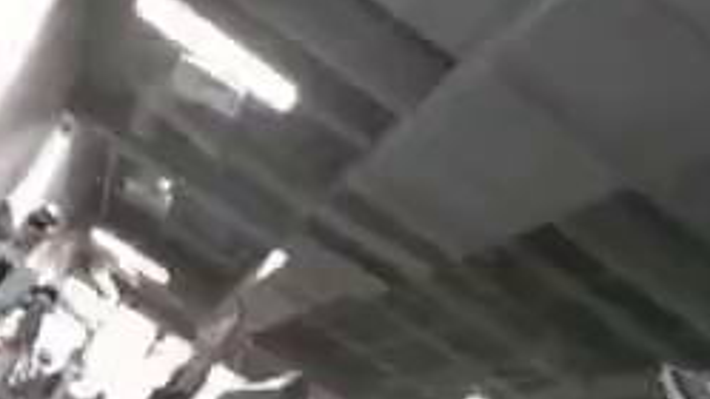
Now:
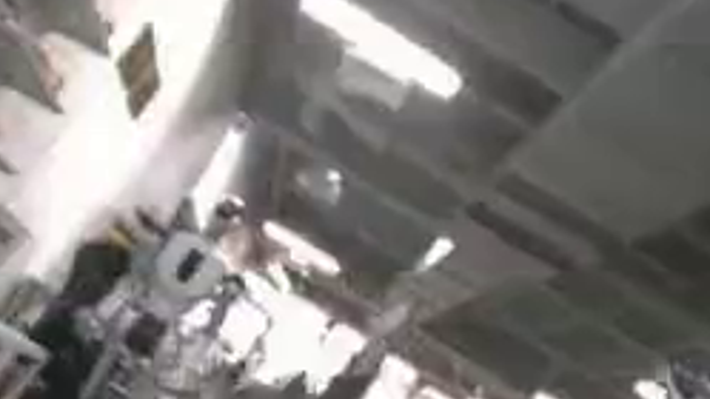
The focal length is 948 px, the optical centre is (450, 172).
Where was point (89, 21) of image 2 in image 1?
out of view
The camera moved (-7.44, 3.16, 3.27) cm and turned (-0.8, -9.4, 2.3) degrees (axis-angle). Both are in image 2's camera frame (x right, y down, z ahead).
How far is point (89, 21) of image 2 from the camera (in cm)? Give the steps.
Match in image 1: out of view, so can't triangulate
Depth: about 396.4 cm
